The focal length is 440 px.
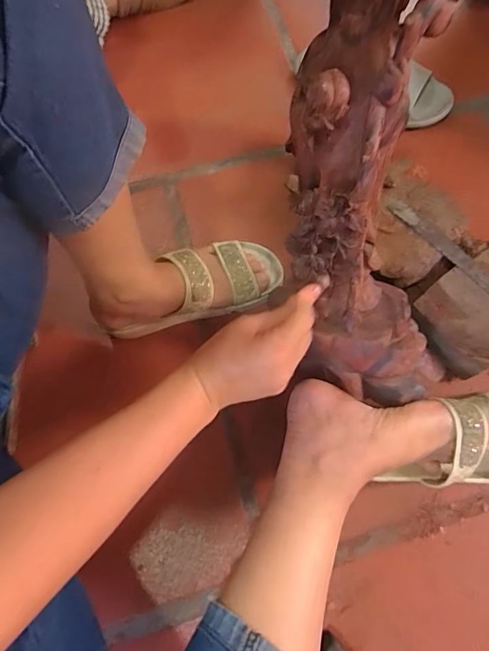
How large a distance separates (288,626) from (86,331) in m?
0.382

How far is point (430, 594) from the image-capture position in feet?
1.555

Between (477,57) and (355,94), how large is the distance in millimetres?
639

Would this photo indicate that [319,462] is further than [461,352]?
No

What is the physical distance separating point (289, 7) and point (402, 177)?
544mm

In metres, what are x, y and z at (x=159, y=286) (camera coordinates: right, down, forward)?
(-0.090, -0.045, 0.472)

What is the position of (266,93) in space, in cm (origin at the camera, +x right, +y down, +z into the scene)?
(3.7, -37.8, 66.5)

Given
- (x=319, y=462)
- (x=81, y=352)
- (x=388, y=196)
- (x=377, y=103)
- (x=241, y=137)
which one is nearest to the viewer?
(x=377, y=103)

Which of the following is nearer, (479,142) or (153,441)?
(153,441)

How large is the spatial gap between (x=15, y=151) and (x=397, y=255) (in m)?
0.394

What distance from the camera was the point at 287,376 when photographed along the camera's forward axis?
368mm

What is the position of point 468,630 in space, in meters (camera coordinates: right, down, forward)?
(0.221, 0.295, 0.460)

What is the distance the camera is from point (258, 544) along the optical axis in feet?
1.257

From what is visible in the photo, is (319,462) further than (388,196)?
No

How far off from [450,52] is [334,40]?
0.648 meters

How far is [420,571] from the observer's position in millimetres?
480

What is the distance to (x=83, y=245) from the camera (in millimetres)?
382

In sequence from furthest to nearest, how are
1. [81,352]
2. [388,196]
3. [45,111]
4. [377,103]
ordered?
1. [81,352]
2. [388,196]
3. [377,103]
4. [45,111]

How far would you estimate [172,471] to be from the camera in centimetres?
51.4

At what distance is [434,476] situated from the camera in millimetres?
464

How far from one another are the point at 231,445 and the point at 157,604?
0.164 meters

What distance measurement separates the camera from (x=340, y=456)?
0.405m

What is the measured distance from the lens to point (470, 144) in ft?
1.986
